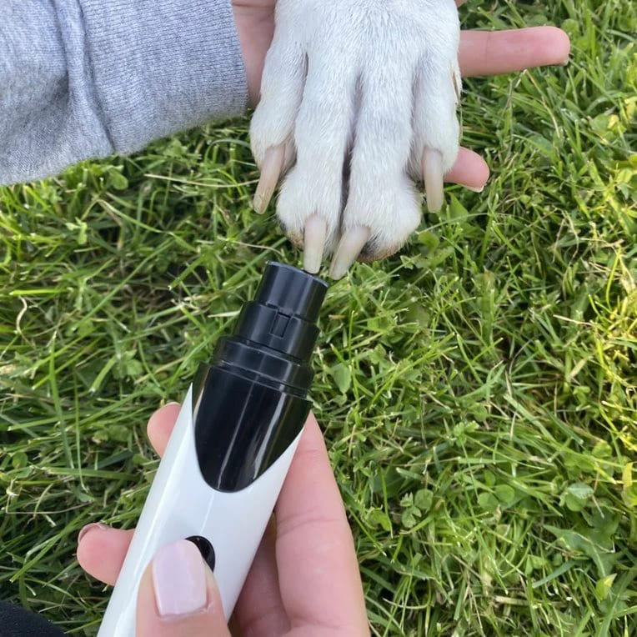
What is the Euclidean distance between the glossy black plastic at column 258, row 381 and the surface at column 87, row 431?
13.3 cm
Which of the glossy black plastic and the surface at column 9, row 326 is the camera farther from?
The surface at column 9, row 326
What is the distance between the camera and the pet nail grinder?
27.3 cm
distance from camera to the white plastic handle?
27.6 cm
Tell me how far into the scene the surface at column 92, row 535 sits, measured from the camera.
32.6 cm
Tell me the distance from the viewpoint to the surface at column 87, row 431.
38.2 cm
Next, the distance between the pet nail grinder at column 232, row 442 and the white plastic handle at column 190, row 519.
2.3 cm
Give me the depth of the surface at column 438, row 539.
36.9 cm
